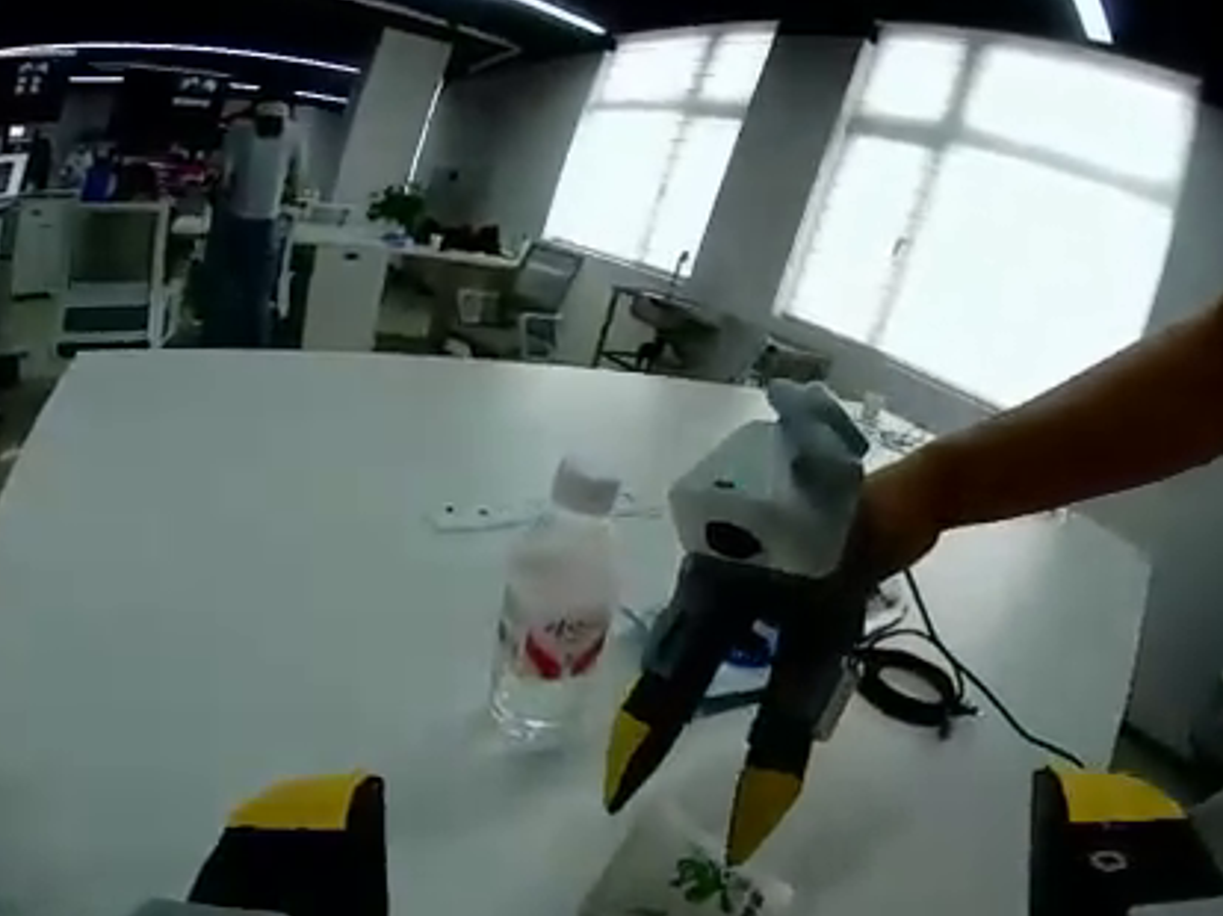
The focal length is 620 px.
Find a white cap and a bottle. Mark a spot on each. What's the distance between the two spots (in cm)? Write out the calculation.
White cap: pixel (583, 491), depth ≈ 29.3 cm
Bottle: pixel (562, 580), depth ≈ 30.1 cm
Difference across the image ≈ 4.5 cm
Depth difference = 30.1 − 29.3 = 0.8 cm
Distance = √(difference across the image² + depth difference²) = √(4.5² + 0.8²) = 4.6 cm
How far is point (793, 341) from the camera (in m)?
3.08
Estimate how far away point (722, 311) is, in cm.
335.9
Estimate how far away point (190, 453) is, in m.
0.48
